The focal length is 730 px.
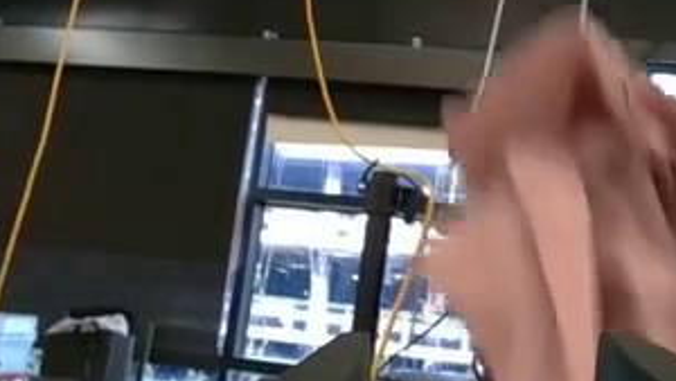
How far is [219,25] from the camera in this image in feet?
11.834

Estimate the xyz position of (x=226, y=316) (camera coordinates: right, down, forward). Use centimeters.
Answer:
(-49.2, 56.9, 329.3)

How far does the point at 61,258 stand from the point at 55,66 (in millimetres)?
934

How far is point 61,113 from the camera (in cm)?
361.9

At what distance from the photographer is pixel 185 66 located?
3550 millimetres

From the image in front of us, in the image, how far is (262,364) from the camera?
3351 millimetres

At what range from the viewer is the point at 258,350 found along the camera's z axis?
336.5 cm

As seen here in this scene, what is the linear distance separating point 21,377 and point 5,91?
1495mm

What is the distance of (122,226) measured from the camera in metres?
3.452

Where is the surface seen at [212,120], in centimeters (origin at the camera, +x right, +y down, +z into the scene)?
(-57.1, -31.8, 348.1)

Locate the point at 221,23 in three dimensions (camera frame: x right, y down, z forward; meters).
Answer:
(-0.545, -0.792, 3.608)

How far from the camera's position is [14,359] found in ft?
9.498

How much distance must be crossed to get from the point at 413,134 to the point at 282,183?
646mm

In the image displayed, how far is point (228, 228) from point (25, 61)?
1313 mm

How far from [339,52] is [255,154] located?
60.9 centimetres

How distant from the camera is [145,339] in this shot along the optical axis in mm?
3333

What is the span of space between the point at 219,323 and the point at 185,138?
34.37 inches

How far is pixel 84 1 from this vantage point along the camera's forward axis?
3763 mm
